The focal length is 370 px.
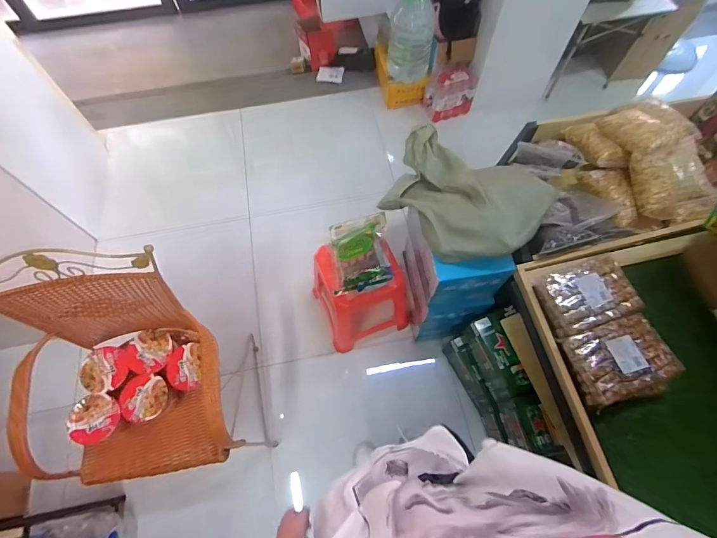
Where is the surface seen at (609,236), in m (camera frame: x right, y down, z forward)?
(0.732, -0.095, 1.075)

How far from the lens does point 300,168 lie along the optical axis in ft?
6.874

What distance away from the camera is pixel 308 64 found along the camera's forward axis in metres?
2.354

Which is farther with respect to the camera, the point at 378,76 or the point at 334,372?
the point at 378,76

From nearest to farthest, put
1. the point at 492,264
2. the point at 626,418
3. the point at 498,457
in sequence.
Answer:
the point at 498,457
the point at 626,418
the point at 492,264

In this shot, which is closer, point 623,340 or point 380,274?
point 623,340

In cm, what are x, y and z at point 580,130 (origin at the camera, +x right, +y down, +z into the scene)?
(75.4, -47.1, 125.4)

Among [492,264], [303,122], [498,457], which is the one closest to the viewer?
[498,457]

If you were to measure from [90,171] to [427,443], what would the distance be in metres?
2.044

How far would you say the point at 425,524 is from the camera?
312 millimetres

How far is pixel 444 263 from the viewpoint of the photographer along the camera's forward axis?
1059mm

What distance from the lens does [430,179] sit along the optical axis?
1.154 metres

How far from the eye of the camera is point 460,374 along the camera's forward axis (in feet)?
4.970

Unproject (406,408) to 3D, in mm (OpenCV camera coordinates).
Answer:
(196, 566, 1501)

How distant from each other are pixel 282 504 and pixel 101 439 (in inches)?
27.77

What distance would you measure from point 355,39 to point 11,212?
2110 millimetres

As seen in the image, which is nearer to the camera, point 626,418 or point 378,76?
point 626,418

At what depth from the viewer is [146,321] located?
1052 mm

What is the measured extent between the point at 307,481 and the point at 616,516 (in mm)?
1360

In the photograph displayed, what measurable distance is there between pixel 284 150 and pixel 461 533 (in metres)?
2.112

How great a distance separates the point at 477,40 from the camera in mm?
1891

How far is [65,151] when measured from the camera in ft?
5.625

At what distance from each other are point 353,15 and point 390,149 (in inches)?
41.53
